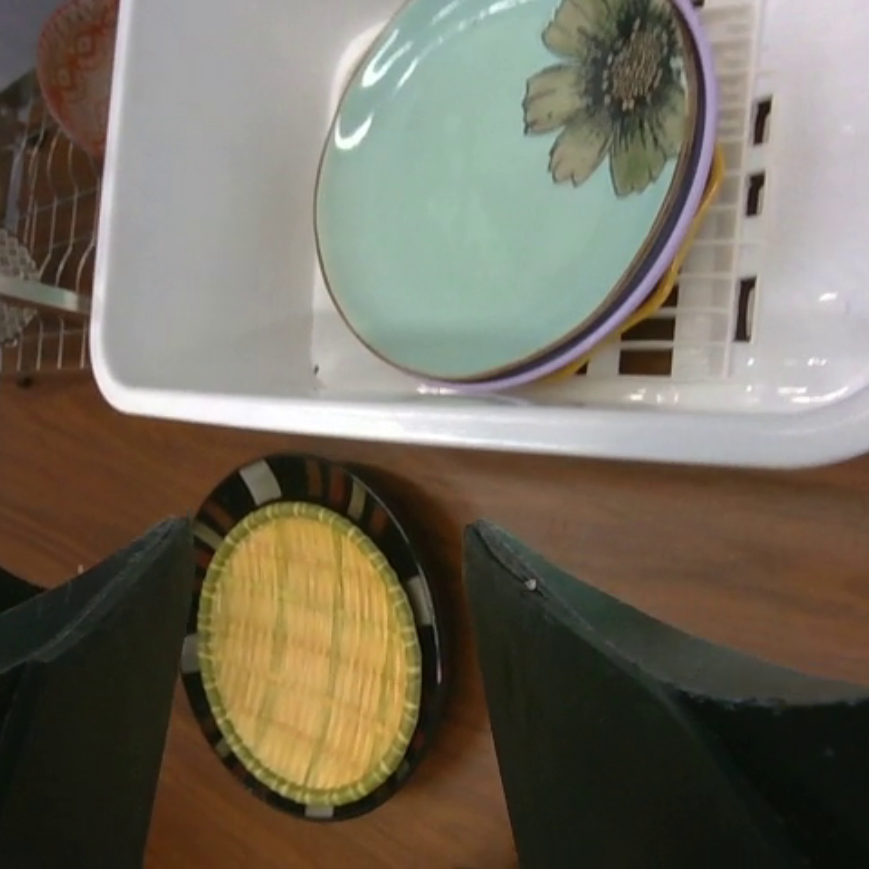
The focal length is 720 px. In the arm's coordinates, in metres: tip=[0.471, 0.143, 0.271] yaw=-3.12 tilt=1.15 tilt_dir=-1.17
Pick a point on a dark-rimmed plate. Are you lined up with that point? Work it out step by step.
Dark-rimmed plate: pixel (308, 632)
Spot straight below the gripper: (669, 536)
Error right in the image: about -0.206 m
Error up in the image: about -0.057 m
Image right, in the arm's axes = (cos(yaw), sin(yaw)) = (cos(-3.12), sin(-3.12)) = (-1.000, -0.022)
Image up, in the arm's axes = (-sin(yaw), cos(yaw)) = (0.022, -1.000)
Move = error right * image right + error up * image up = -0.206 * (-1.000, -0.022) + (-0.057) * (0.022, -1.000) = (0.205, 0.062) m
New position = tip + move = (0.471, 0.143) + (0.205, 0.062) = (0.676, 0.205) m
Distance to move = sqrt(0.205^2 + 0.062^2) = 0.214 m
Lined up (within 0.02 m)? 0.214 >= 0.02, so no
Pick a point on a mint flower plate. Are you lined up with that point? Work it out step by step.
Mint flower plate: pixel (500, 198)
Spot straight below the gripper: (669, 536)
Error right in the image: about -0.046 m
Error up in the image: about 0.160 m
Image right, in the arm's axes = (cos(yaw), sin(yaw)) = (cos(-3.12), sin(-3.12)) = (-1.000, -0.022)
Image up, in the arm's axes = (-sin(yaw), cos(yaw)) = (0.022, -1.000)
Move = error right * image right + error up * image up = -0.046 * (-1.000, -0.022) + 0.160 * (0.022, -1.000) = (0.050, -0.159) m
New position = tip + move = (0.471, 0.143) + (0.050, -0.159) = (0.521, -0.016) m
Distance to move = sqrt(0.050^2 + (-0.159)^2) = 0.167 m
Lined up (within 0.02 m)? 0.167 >= 0.02, so no
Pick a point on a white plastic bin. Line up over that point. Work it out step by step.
White plastic bin: pixel (209, 181)
Spot straight below the gripper: (669, 536)
Error right in the image: about -0.198 m
Error up in the image: about 0.200 m
Image right, in the arm's axes = (cos(yaw), sin(yaw)) = (cos(-3.12), sin(-3.12)) = (-1.000, -0.022)
Image up, in the arm's axes = (-sin(yaw), cos(yaw)) = (0.022, -1.000)
Move = error right * image right + error up * image up = -0.198 * (-1.000, -0.022) + 0.200 * (0.022, -1.000) = (0.202, -0.196) m
New position = tip + move = (0.471, 0.143) + (0.202, -0.196) = (0.673, -0.053) m
Distance to move = sqrt(0.202^2 + (-0.196)^2) = 0.281 m
Lined up before moving (within 0.02 m)? 0.281 >= 0.02, so no
